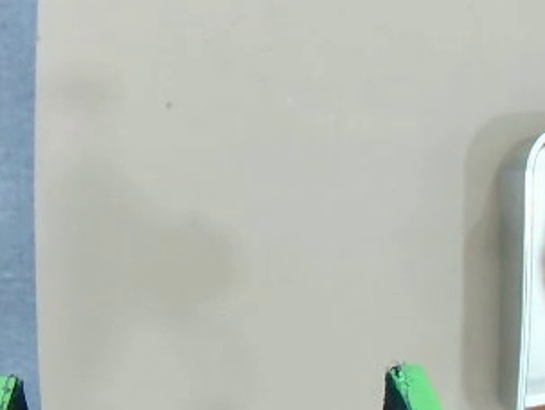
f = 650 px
**Question:** Looking at this photo, what's the depth of pixel (x=491, y=403) (centimeters)? Reply in plain English.
**Answer:** 38.3 cm from the camera.

**Question:** Which one is closer to the lens, pixel (x=517, y=13) or pixel (x=8, y=270), in this image? Reply in plain English.
**Answer:** It's pixel (x=517, y=13).

**Question:** Range to pixel (x=125, y=297) (centimeters)? Reply in plain English.
**Answer:** 36.1 cm or so.

**Question:** Measure pixel (x=22, y=17) to pixel (x=125, y=297), straight line. Give it in centimeters. Reply in plain English.
**Answer:** 97.2 cm

**Question:** Could you estimate how far pixel (x=518, y=202) is from the camera (centimeters)? Reply in plain English.
**Answer:** 35.7 cm.

**Question:** the depth at pixel (x=204, y=333) (centimeters)? Reply in plain English.
**Answer:** Looks like 36.6 cm.

**Question:** Let me know the depth of pixel (x=22, y=17). Give it in centimeters. Reply in plain English.
**Answer:** Depth: 115.0 cm.

